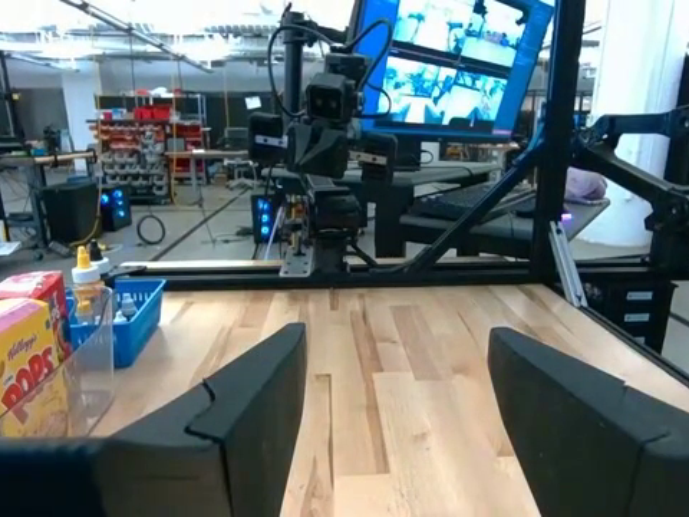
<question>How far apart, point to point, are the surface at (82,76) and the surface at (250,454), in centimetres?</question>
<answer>~447 cm</answer>
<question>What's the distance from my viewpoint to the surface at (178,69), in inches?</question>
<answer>~146 in</answer>
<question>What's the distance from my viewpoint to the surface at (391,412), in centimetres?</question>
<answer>~34 cm</answer>
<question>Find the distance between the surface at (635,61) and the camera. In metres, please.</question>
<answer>~2.49 m</answer>
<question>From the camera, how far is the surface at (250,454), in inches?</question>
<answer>~3 in</answer>
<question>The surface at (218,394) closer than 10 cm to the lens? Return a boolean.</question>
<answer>True</answer>
